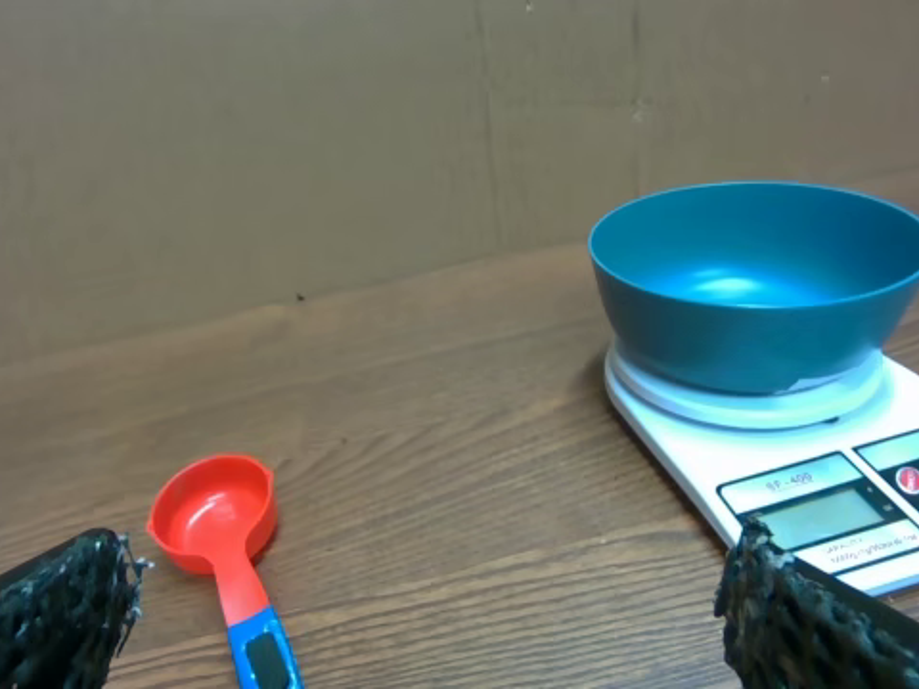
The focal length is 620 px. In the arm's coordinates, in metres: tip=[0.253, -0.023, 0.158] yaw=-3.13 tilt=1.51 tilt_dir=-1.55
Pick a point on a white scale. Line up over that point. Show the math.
White scale: at (887, 481)
Spot straight below the gripper: below the picture
Gap right in the picture ≈ 0.191 m
Gap up in the picture ≈ 0.149 m
Picture right, in the arm's axes = (cos(yaw), sin(yaw)) = (cos(-3.13), sin(-3.13)) = (-1.000, -0.012)
Picture up, in the arm's axes = (-sin(yaw), cos(yaw)) = (0.012, -1.000)
Move = gap right × picture right + gap up × picture up = 0.191 × (-1.000, -0.012) + 0.149 × (0.012, -1.000) = (-0.189, -0.151) m
Goal = tip + move = (0.253, -0.023) + (-0.189, -0.151) = (0.064, -0.174) m
Length of the move = √((-0.189)² + (-0.151)²) = 0.242 m
Lined up already (within 0.02 m)? 0.242 ≥ 0.02, so no
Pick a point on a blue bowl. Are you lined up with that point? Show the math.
Blue bowl: at (761, 274)
Spot straight below the gripper: below the picture
Gap right in the picture ≈ 0.201 m
Gap up in the picture ≈ 0.307 m
Picture right, in the arm's axes = (cos(yaw), sin(yaw)) = (cos(-3.13), sin(-3.13)) = (-1.000, -0.012)
Picture up, in the arm's axes = (-sin(yaw), cos(yaw)) = (0.012, -1.000)
Move = gap right × picture right + gap up × picture up = 0.201 × (-1.000, -0.012) + 0.307 × (0.012, -1.000) = (-0.197, -0.309) m
Goal = tip + move = (0.253, -0.023) + (-0.197, -0.309) = (0.056, -0.332) m
Length of the move = √((-0.197)² + (-0.309)²) = 0.366 m
Lined up (within 0.02 m)? 0.366 ≥ 0.02, so no
